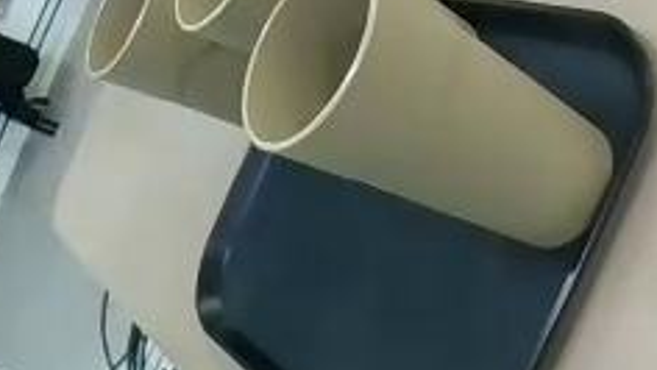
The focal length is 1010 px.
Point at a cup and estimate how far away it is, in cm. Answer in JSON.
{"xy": [377, 90], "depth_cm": 36.5}
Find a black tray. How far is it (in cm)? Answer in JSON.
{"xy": [402, 326], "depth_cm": 54.6}
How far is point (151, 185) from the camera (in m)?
0.885
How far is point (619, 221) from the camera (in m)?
0.443
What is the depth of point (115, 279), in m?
0.885
